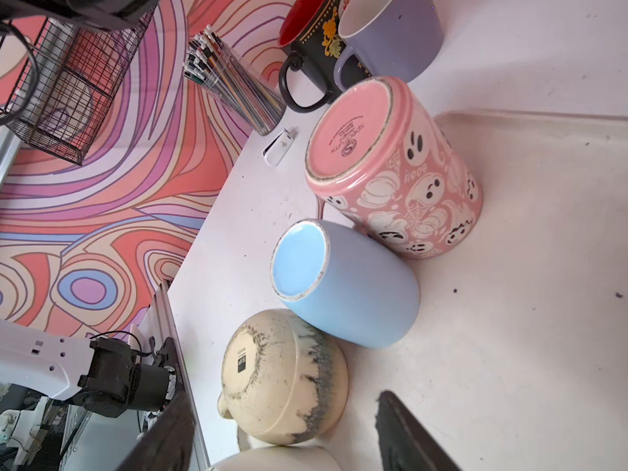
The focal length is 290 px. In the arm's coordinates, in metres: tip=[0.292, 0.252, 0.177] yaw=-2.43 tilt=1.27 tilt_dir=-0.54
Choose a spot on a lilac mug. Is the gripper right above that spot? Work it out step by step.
Lilac mug: at (390, 27)
Going straight down, the gripper lands at: (463, 444)
Error right in the picture ~ 0.080 m (measured in the arm's xy plane; from this camera angle, the point appears left of the landing spot)
Error up in the picture ~ 0.319 m
Picture right, in the arm's axes = (cos(yaw), sin(yaw)) = (cos(-2.43), sin(-2.43)) = (-0.757, -0.653)
Picture up, in the arm's axes = (-sin(yaw), cos(yaw)) = (0.653, -0.757)
Move = error right * picture right + error up * picture up = 0.080 * (-0.757, -0.653) + 0.319 * (0.653, -0.757) = (0.148, -0.294) m
New position = tip + move = (0.292, 0.252) + (0.148, -0.294) = (0.440, -0.042) m
Length of the move = sqrt(0.148**2 + (-0.294)**2) = 0.329 m
Lined up (within 0.02 m)? 0.329 >= 0.02, so no
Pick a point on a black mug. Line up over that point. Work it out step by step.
Black mug: at (312, 37)
Going straight down, the gripper lands at: (463, 444)
Error right in the picture ~ 0.008 m (measured in the arm's xy plane; from this camera angle, the point appears left of the landing spot)
Error up in the picture ~ 0.386 m
Picture right, in the arm's axes = (cos(yaw), sin(yaw)) = (cos(-2.43), sin(-2.43)) = (-0.757, -0.653)
Picture up, in the arm's axes = (-sin(yaw), cos(yaw)) = (0.653, -0.757)
Move = error right * picture right + error up * picture up = 0.008 * (-0.757, -0.653) + 0.386 * (0.653, -0.757) = (0.246, -0.297) m
New position = tip + move = (0.292, 0.252) + (0.246, -0.297) = (0.538, -0.045) m
Length of the move = sqrt(0.246**2 + (-0.297)**2) = 0.386 m
Lined up already (within 0.02 m)? 0.386 >= 0.02, so no
